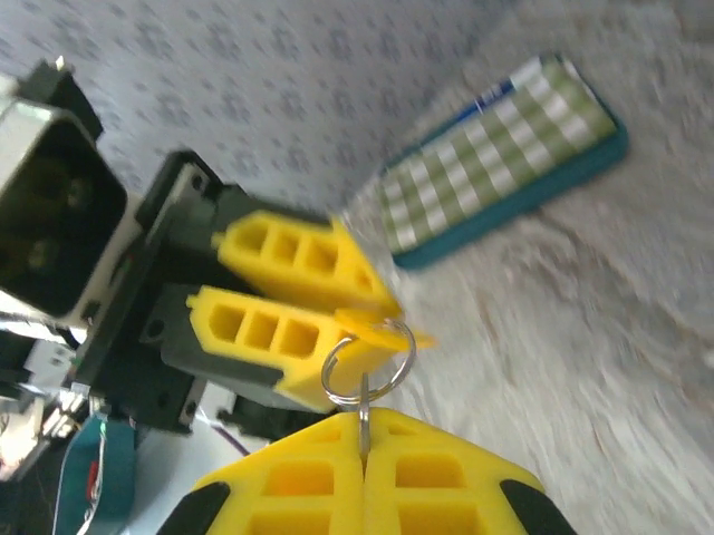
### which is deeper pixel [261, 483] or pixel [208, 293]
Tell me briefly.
Pixel [208, 293], I'd say.

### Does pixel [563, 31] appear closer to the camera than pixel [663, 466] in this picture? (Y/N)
N

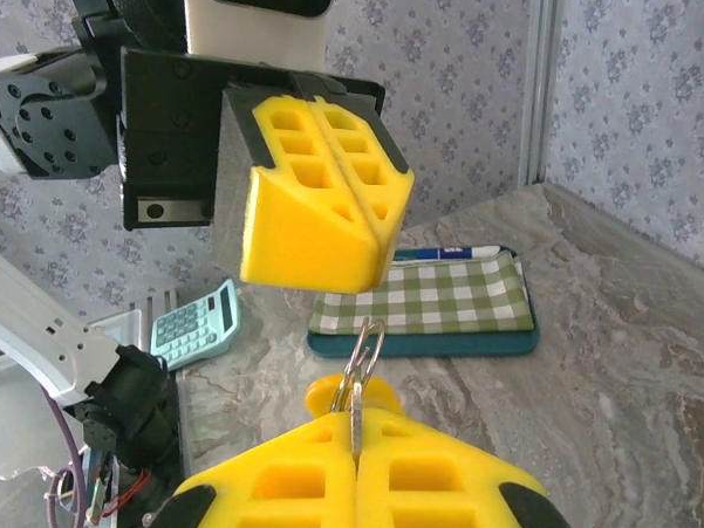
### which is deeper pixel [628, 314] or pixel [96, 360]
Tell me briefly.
Pixel [628, 314], I'd say.

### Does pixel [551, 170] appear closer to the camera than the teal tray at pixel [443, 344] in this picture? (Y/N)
N

